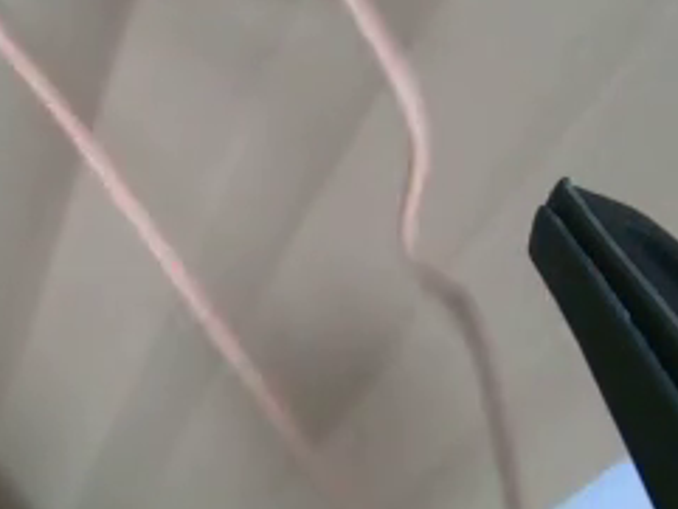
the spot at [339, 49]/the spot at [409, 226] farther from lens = the spot at [409, 226]
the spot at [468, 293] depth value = 71.8 centimeters
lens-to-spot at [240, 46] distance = 53.6 centimeters
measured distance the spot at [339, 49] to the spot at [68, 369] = 37.6 centimeters
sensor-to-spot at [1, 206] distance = 60.8 centimeters
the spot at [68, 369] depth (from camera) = 75.1 centimeters
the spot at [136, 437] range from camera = 82.5 centimeters
